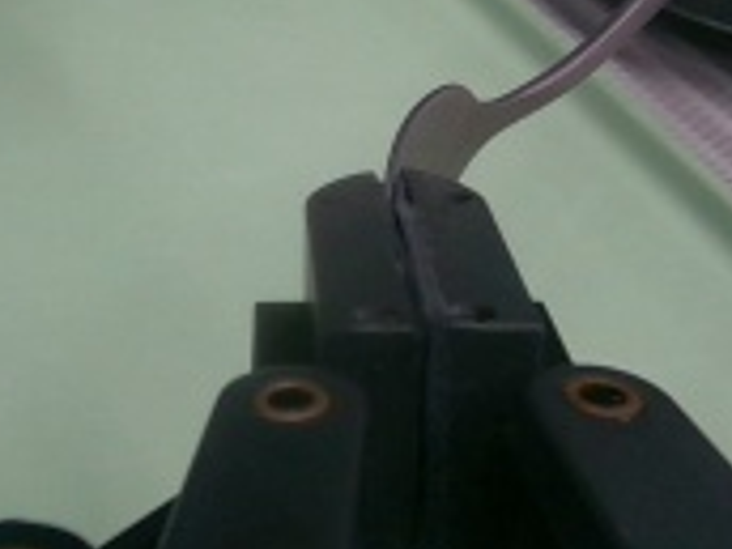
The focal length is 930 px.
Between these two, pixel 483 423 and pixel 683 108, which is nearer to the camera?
pixel 483 423

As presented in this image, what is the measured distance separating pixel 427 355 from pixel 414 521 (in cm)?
1.6

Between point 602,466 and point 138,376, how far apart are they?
0.588 ft

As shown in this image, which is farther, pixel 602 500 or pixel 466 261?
pixel 466 261

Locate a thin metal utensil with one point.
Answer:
(610,36)

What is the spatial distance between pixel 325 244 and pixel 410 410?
25mm

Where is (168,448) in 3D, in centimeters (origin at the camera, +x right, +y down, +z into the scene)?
(-4.7, 4.1, 22.1)

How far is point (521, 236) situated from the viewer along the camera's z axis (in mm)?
252

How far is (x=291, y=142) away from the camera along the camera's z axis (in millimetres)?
272

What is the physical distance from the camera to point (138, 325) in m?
0.239

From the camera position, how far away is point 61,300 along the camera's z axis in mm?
243

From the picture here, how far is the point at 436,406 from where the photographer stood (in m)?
0.084

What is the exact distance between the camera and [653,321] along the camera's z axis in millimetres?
238

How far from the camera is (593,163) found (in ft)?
0.867

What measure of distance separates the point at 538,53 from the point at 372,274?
209 mm

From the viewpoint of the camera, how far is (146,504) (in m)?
0.214

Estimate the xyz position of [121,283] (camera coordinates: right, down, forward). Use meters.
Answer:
(-0.066, 0.002, 0.246)

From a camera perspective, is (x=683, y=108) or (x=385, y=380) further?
(x=683, y=108)
